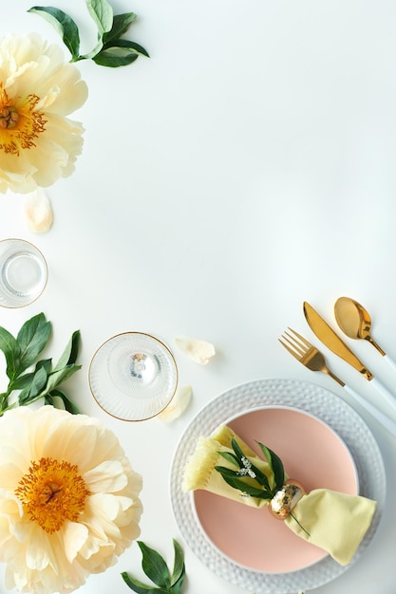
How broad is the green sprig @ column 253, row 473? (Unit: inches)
Roughly 2.4 inches.

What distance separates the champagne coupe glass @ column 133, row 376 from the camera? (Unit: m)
Roughly 1.252 metres.

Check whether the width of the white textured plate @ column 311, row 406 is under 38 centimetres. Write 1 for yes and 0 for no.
1

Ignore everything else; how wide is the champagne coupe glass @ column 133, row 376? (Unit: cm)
Roughly 10.8 centimetres.

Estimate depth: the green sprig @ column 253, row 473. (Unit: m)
Roughly 1.190 metres.

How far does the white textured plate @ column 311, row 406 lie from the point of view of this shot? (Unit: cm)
Roughly 122.7 centimetres.

